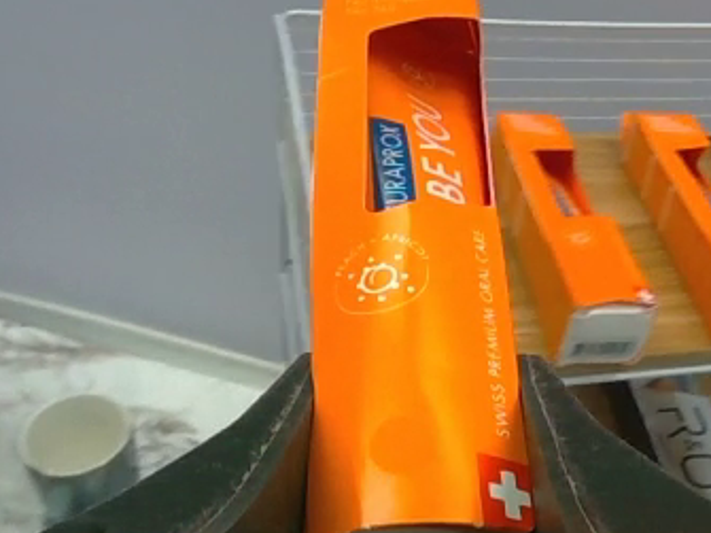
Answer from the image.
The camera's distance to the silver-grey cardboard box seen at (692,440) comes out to 46.5 cm.
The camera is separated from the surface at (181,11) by 68.7 cm.
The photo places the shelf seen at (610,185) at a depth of 45.0 cm.
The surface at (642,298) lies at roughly 32.0 cm from the camera.
